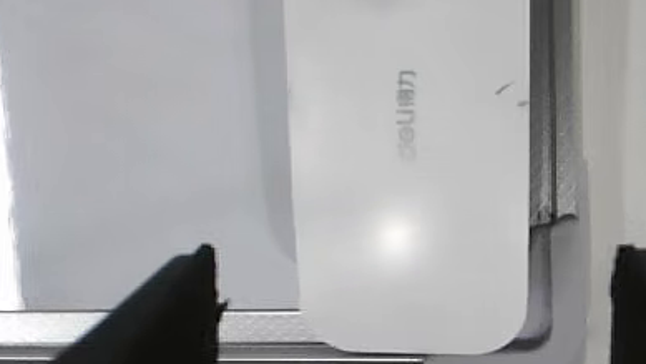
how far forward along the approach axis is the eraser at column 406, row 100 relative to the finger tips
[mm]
94 mm more.
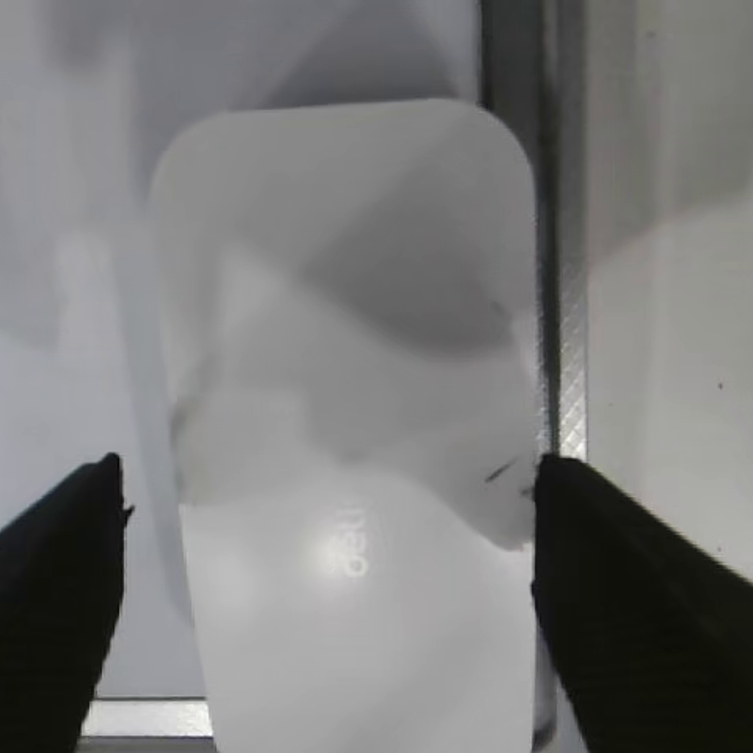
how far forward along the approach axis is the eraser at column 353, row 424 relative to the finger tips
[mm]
14 mm more.
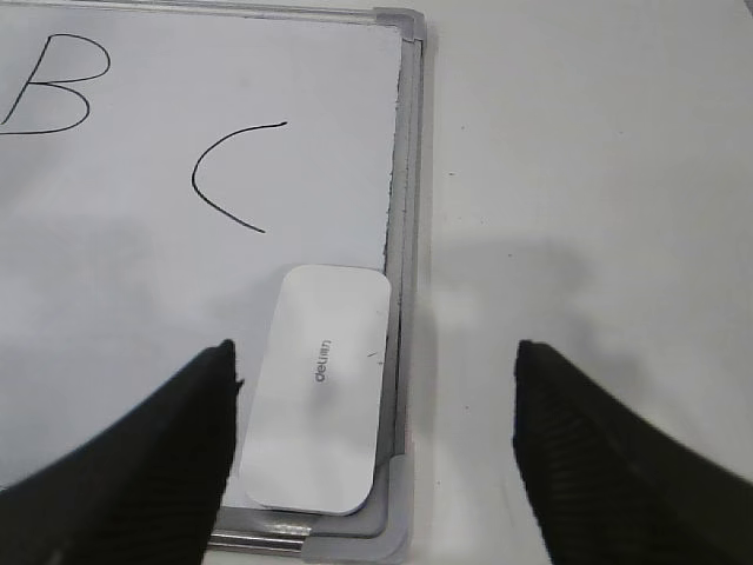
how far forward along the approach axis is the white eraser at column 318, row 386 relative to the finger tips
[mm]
141 mm more.
